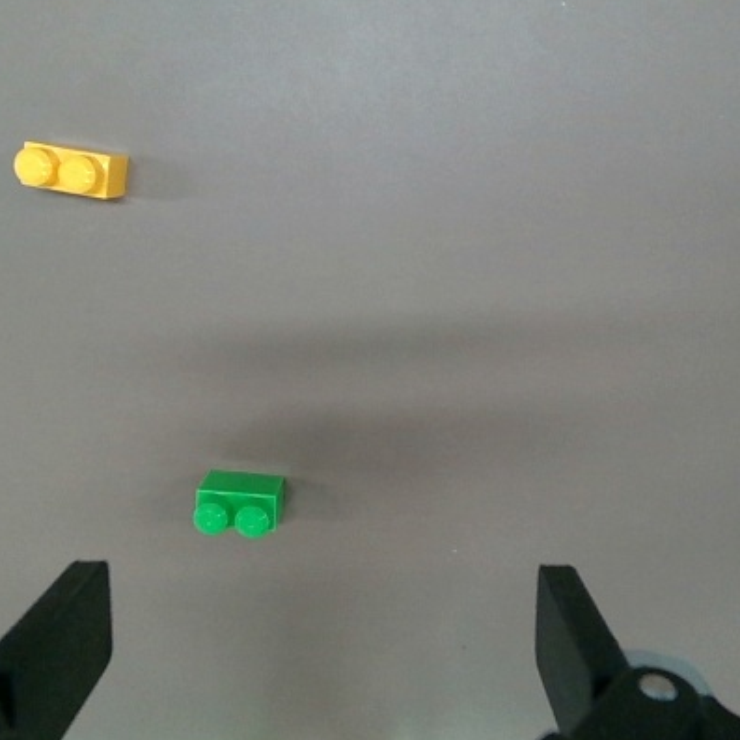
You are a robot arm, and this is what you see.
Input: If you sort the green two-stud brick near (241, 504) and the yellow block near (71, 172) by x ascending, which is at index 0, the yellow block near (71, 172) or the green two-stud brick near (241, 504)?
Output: The yellow block
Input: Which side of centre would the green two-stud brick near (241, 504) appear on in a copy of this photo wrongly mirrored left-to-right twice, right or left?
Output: Left
